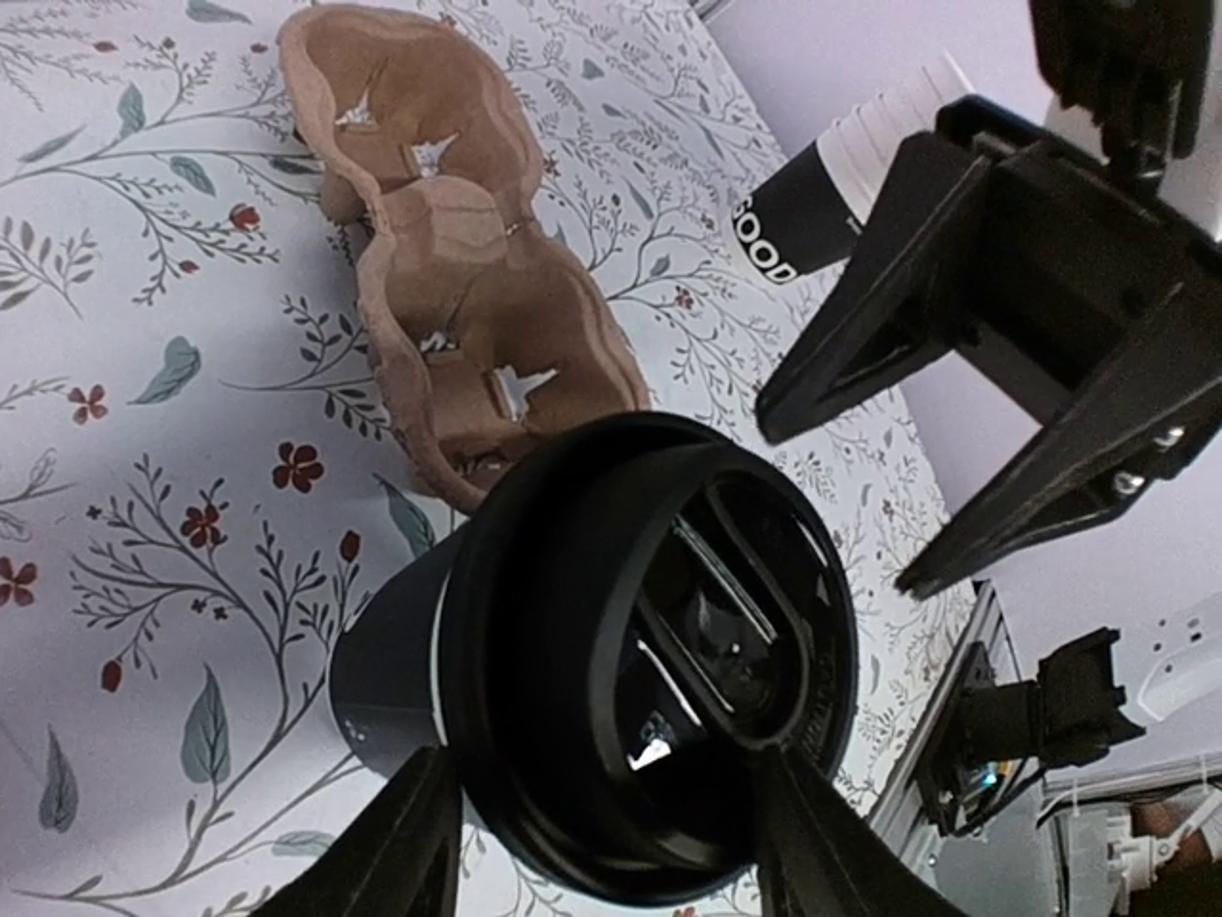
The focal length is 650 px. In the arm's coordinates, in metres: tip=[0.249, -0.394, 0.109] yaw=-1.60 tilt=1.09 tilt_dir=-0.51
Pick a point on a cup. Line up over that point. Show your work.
Cup: pixel (650, 631)
Going straight down, the gripper lands at: (607, 778)
Gap right in the picture ≈ 0.000 m
Gap up in the picture ≈ 0.023 m
Picture right, in the arm's axes = (cos(yaw), sin(yaw)) = (cos(-1.60), sin(-1.60)) = (-0.029, -1.000)
Picture up, in the arm's axes = (-sin(yaw), cos(yaw)) = (1.000, -0.029)
Move = gap right · picture right + gap up · picture up = 0.000 · (-0.029, -1.000) + 0.023 · (1.000, -0.029) = (0.023, -0.001) m
Target = tip + move = (0.249, -0.394) + (0.023, -0.001) = (0.272, -0.395) m
Length of the move = √(0.023² + (-0.001)²) = 0.023 m
Lined up already (within 0.02 m)? 0.023 ≥ 0.02, so no
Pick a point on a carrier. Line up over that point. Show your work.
Carrier: pixel (459, 287)
Going straight down, the gripper lands at: (607, 778)
Gap right in the picture ≈ 0.001 m
Gap up in the picture ≈ 0.148 m
Picture right, in the arm's axes = (cos(yaw), sin(yaw)) = (cos(-1.60), sin(-1.60)) = (-0.029, -1.000)
Picture up, in the arm's axes = (-sin(yaw), cos(yaw)) = (1.000, -0.029)
Move = gap right · picture right + gap up · picture up = 0.001 · (-0.029, -1.000) + 0.148 · (1.000, -0.029) = (0.148, -0.005) m
Target = tip + move = (0.249, -0.394) + (0.148, -0.005) = (0.397, -0.399) m
Length of the move = √(0.148² + (-0.005)²) = 0.148 m
Lined up already (within 0.02 m)? 0.148 ≥ 0.02, so no
